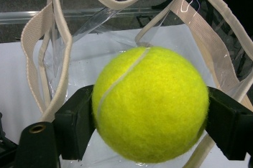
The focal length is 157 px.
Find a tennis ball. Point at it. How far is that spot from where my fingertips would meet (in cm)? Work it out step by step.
Where the fingertips would meet: pixel (146, 95), depth ~ 11.2 cm
Tennis ball: pixel (151, 104), depth ~ 6.8 cm
Ahead = object depth - fingertip depth = 6.8 - 11.2 = -4.4 cm
Right of the fingertips ~ -0.1 cm
Down from the fingertips ~ 0.2 cm
Total distance = sqrt(ahead**2 + right**2 + down**2) = sqrt((-4.4)**2 + (-0.1)**2 + 0.2**2) = 4.4 cm
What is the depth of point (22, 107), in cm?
27.3
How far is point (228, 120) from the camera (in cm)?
7.2
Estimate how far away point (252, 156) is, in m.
0.066
